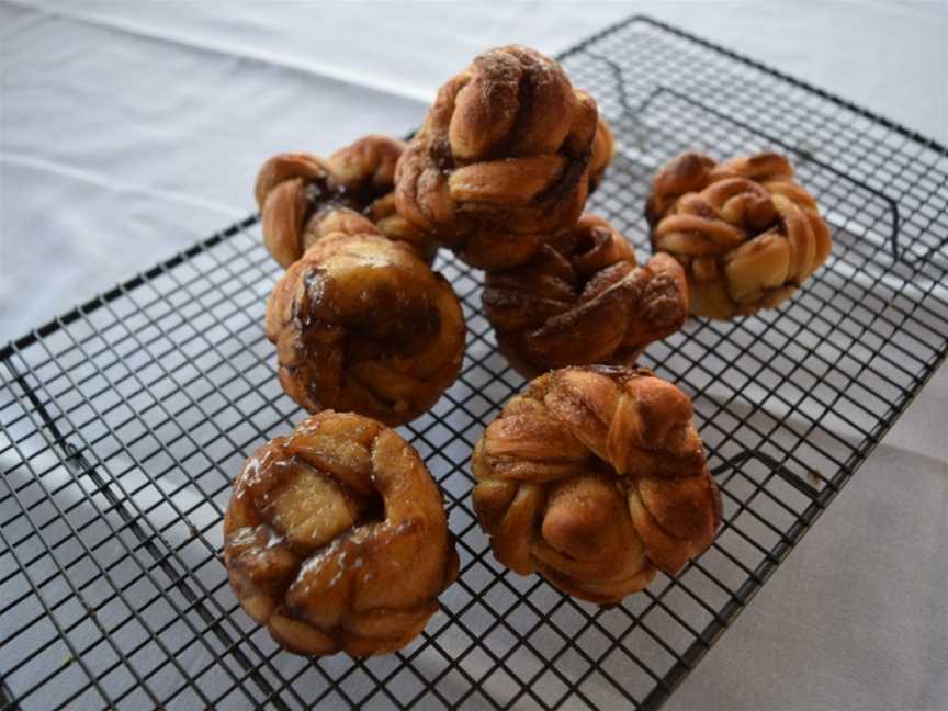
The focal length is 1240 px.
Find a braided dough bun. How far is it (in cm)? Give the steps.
Location: (596, 482)
Opposite edges: (473, 460), (719, 504)
Size in the image = sqrt((719 - 473)^2 + (504 - 460)^2) = 250 px
Actual size: about 8.2 cm
Depth = focal length * actual size / size in the image = 1240 * 8.2 / 250 = 40.7 cm
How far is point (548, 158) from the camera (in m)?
0.458
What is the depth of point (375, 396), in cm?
46.2
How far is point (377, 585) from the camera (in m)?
0.384
